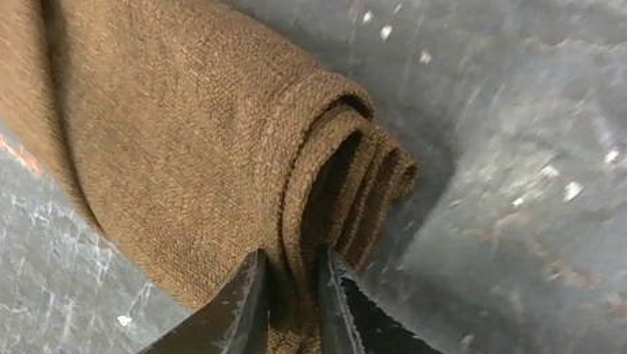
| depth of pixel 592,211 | 12.3 centimetres. |
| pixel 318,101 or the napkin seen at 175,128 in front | Pixel 318,101. |
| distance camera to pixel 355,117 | 13.7 centimetres. |
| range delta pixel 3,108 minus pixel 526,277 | 10.2 centimetres. |
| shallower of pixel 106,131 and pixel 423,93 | Pixel 423,93. |
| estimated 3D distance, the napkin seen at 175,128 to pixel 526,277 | 10.4 centimetres. |
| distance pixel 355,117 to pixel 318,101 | 0.9 centimetres. |
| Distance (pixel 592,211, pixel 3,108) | 21.3 centimetres. |
